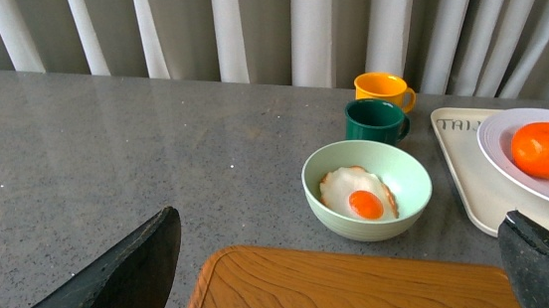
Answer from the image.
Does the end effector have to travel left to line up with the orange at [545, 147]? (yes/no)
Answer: No
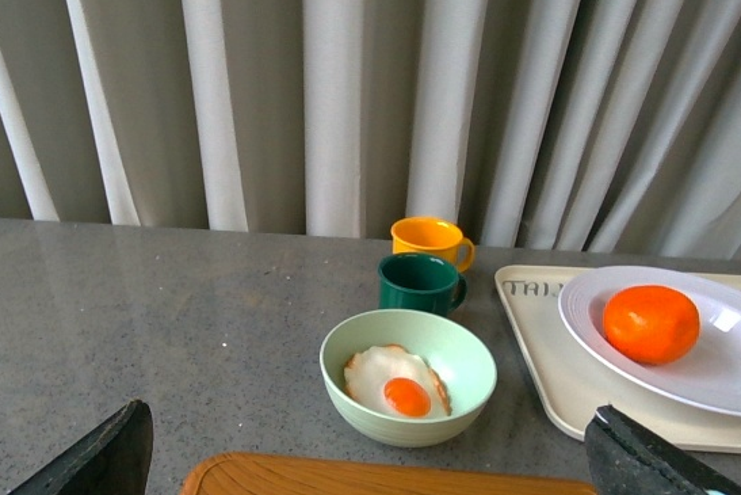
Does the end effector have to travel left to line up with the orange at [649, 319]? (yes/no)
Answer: No
